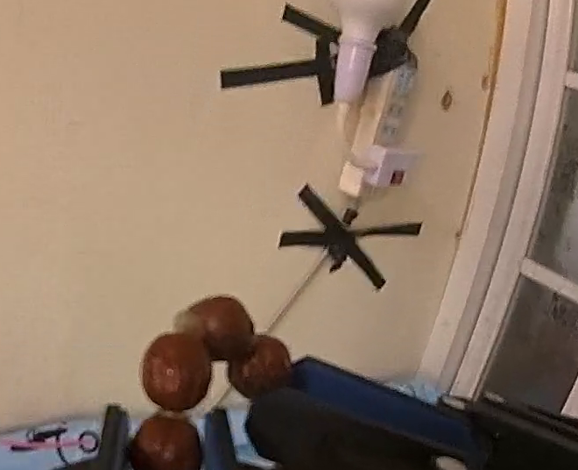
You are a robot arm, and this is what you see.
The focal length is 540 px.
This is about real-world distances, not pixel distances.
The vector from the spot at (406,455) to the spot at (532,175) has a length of 711 mm.
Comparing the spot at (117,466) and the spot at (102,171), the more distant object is the spot at (102,171).
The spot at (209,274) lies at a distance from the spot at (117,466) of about 458 mm.
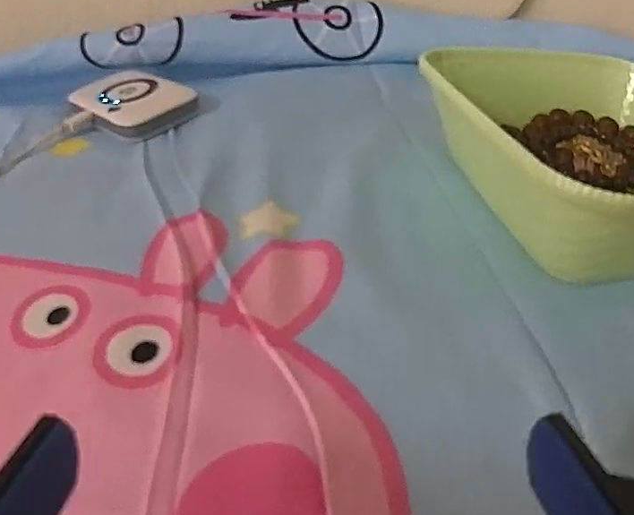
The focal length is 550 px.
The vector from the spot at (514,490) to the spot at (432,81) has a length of 189 mm.
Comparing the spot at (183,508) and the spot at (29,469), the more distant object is the spot at (183,508).
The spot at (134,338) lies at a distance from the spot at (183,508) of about 71 mm.
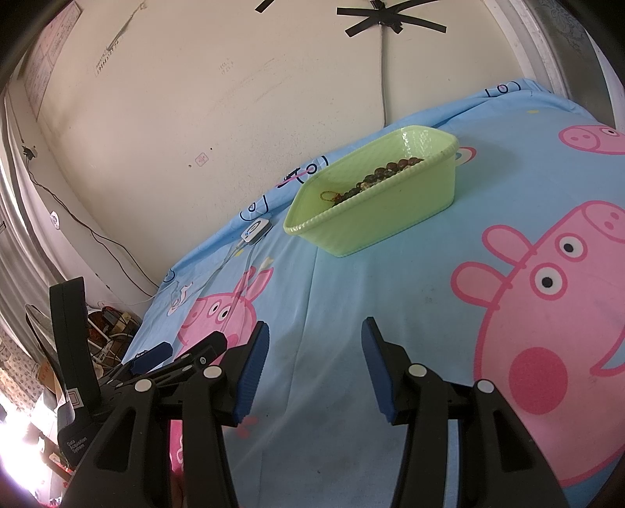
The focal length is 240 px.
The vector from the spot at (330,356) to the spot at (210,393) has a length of 99 mm.
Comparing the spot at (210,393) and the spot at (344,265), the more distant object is the spot at (344,265).
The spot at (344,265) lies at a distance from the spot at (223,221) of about 460 mm.
